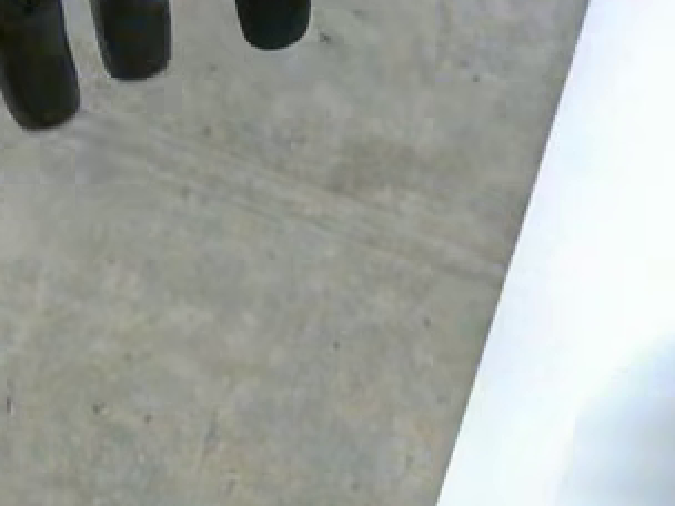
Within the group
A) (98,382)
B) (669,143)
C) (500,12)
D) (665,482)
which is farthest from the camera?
(500,12)

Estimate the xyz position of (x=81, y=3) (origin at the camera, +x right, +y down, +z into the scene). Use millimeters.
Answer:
(-154, -149, 538)

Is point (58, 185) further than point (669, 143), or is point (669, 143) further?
point (58, 185)

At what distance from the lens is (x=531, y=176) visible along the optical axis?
0.57 meters

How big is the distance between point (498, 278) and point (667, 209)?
0.20 metres

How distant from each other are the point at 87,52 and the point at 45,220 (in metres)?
0.10

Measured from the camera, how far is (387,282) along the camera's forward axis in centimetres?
54.0

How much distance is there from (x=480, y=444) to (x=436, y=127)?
20.2cm

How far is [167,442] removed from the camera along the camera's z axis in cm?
50.1

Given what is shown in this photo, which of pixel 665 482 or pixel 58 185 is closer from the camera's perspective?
pixel 665 482

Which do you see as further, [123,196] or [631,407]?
[123,196]

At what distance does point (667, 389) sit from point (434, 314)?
0.816ft

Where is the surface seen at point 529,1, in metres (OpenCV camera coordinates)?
(0.122, -0.159, 0.588)

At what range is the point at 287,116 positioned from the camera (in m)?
0.55

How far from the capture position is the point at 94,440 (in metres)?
0.49

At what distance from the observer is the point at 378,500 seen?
51.5 cm

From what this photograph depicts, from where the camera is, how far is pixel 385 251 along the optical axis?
54.3 centimetres

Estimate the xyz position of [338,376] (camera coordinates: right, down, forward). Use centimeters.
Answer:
(0.0, 7.5, 52.5)

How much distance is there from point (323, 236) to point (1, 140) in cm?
19.9

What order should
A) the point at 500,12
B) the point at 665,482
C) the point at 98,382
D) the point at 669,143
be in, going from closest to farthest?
the point at 665,482 → the point at 669,143 → the point at 98,382 → the point at 500,12

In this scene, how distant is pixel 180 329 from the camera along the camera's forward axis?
1.687ft

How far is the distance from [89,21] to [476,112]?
9.56 inches

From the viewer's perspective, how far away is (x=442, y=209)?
0.55 metres
